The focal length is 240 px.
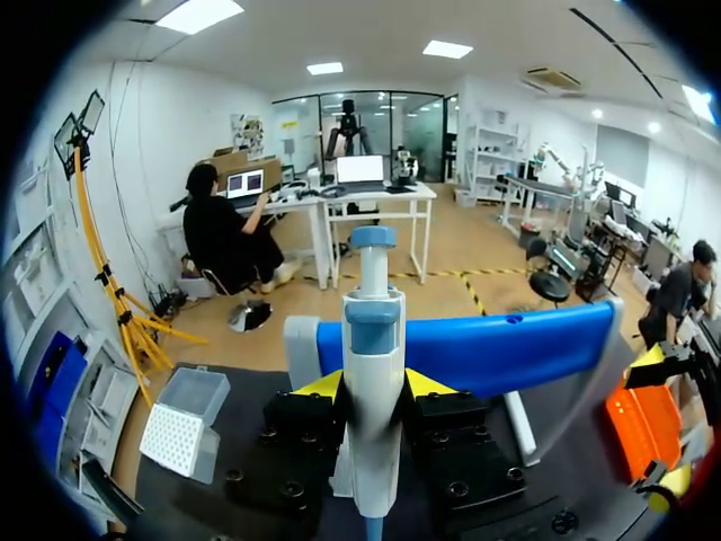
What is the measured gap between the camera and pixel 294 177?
438.4 centimetres

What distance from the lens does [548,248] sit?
7.350ft

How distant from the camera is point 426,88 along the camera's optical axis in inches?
156.77

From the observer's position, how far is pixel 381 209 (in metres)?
3.44

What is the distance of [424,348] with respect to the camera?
0.14 m

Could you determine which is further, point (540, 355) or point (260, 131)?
point (260, 131)

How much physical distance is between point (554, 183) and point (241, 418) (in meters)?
5.80

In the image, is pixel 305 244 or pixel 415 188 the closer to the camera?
pixel 415 188

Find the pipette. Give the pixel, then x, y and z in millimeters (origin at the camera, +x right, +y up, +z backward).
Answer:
(373,337), at (0, -18, -78)

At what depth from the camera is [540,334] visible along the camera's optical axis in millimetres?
140

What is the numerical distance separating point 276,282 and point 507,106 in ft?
15.84

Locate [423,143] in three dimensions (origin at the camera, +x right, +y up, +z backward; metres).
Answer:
(1.189, 3.232, -4.838)

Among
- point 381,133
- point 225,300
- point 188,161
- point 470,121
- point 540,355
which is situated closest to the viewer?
point 540,355

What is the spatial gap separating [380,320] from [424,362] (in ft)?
0.28

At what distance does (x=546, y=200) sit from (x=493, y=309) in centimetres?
412.3

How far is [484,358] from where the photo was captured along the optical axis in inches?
5.70

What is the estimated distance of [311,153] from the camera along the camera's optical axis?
191.18 inches

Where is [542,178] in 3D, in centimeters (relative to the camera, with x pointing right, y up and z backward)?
(356.8, 216.8, -373.1)
